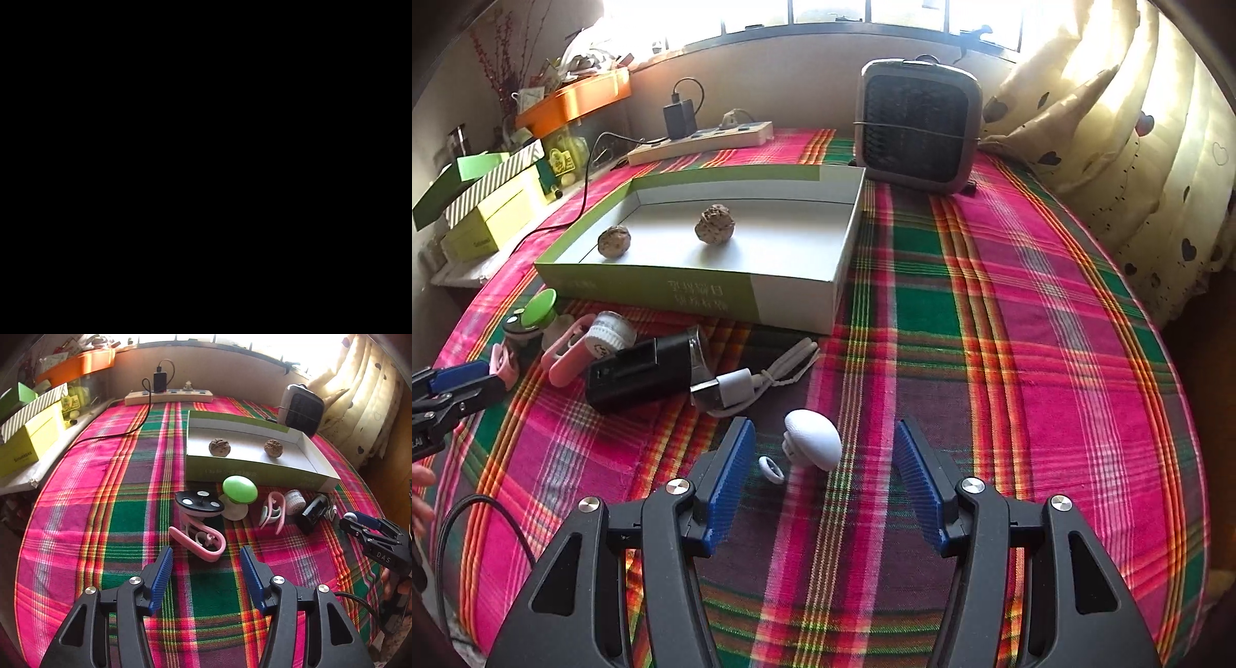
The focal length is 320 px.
the white mushroom-shaped knob located at (x=813, y=445) vs the point at (x=1002, y=394) farther: point at (x=1002, y=394)
depth reading for the grey fan heater located at (x=920, y=126) (centimeters): 22
the point at (x=1002, y=394) to the point at (x=637, y=326) dist (centimeters): 21
the point at (x=637, y=326) z distance from camera (centimeters): 17
closer to viewer the point at (x=619, y=131) vs the green-and-white open box located at (x=742, y=293): green-and-white open box located at (x=742, y=293)
estimated depth of the point at (x=718, y=160) (centimeters): 36
how much farther the point at (x=766, y=142) is than the point at (x=864, y=447) (centimeters): 29
the point at (x=599, y=132) camera range (centimeters): 42
